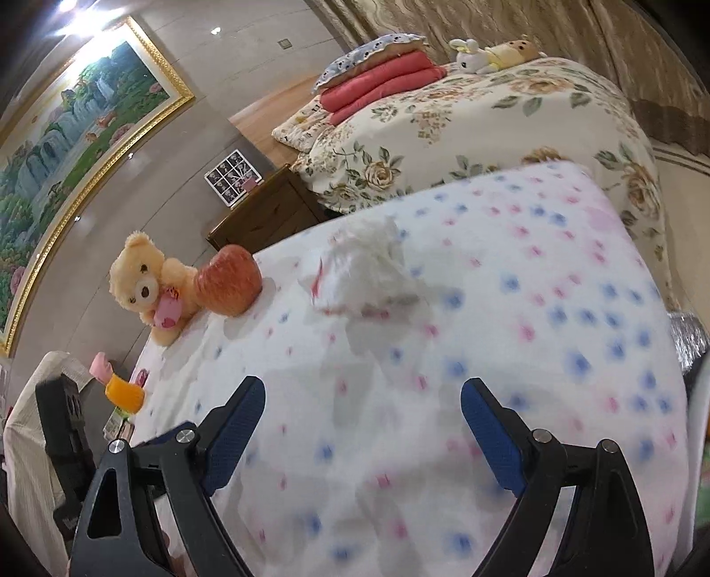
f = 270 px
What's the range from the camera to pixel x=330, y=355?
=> Roughly 19.9 cm
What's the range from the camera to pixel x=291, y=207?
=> Roughly 128.0 cm
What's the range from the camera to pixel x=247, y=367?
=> Roughly 24.6 cm
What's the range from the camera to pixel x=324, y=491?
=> Roughly 12.8 cm
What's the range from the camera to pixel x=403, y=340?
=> Roughly 17.2 cm
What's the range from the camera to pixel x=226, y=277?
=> Roughly 29.1 cm
